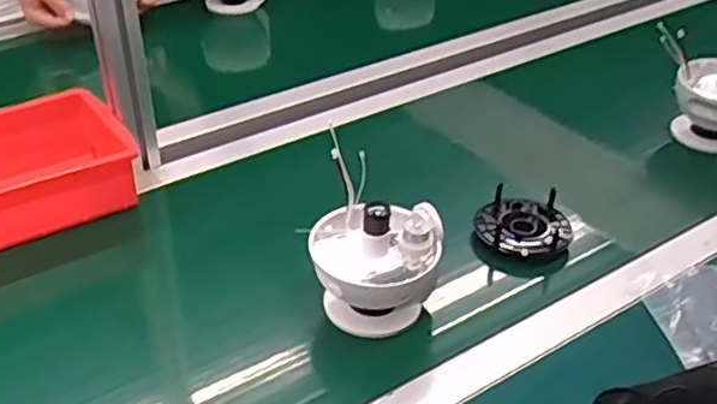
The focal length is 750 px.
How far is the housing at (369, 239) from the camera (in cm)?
69.7
